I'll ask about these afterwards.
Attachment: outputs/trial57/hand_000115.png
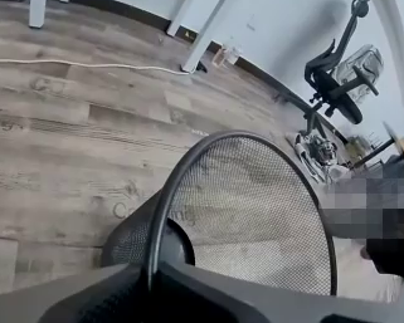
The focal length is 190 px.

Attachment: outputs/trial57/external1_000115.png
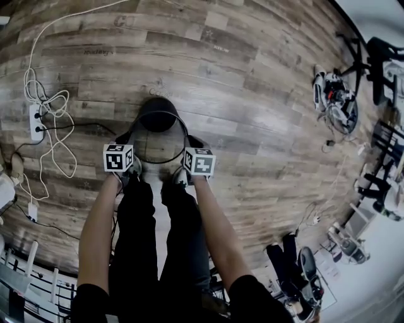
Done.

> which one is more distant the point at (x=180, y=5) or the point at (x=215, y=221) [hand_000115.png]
The point at (x=180, y=5)
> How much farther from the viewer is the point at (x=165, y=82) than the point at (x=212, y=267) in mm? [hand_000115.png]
Around 349 mm
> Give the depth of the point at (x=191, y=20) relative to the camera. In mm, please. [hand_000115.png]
Around 1197 mm
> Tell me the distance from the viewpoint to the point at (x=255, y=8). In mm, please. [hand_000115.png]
Around 1216 mm
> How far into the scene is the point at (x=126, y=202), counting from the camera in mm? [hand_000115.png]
Around 381 mm
